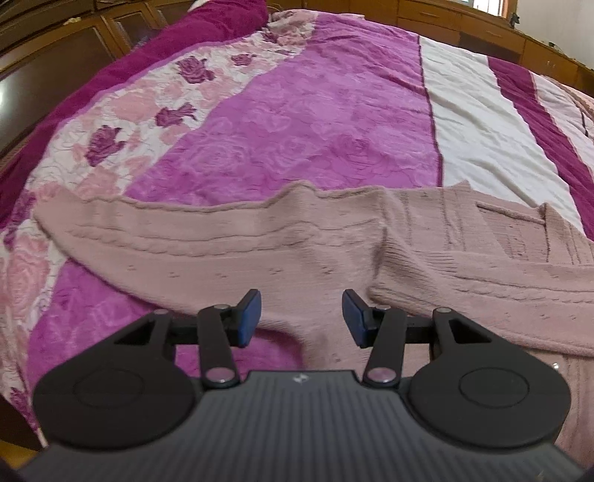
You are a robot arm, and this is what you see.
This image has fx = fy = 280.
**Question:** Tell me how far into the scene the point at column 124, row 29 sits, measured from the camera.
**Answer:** Around 689 mm.

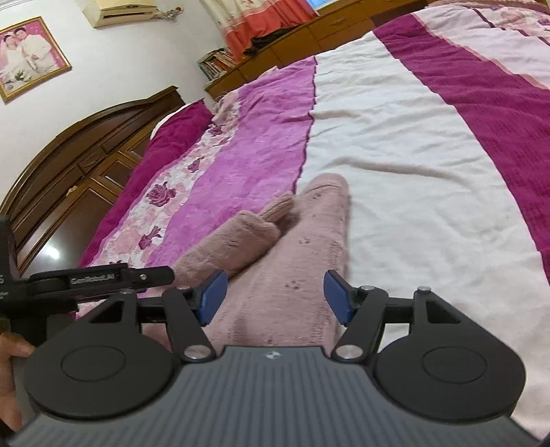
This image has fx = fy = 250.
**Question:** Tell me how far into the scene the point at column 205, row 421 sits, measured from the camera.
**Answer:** Around 35 mm.

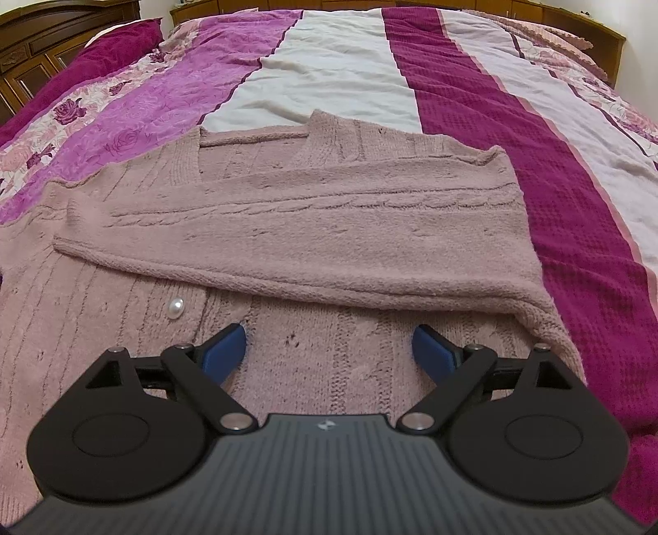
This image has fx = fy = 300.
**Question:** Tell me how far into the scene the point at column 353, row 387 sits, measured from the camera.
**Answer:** Around 133 mm.

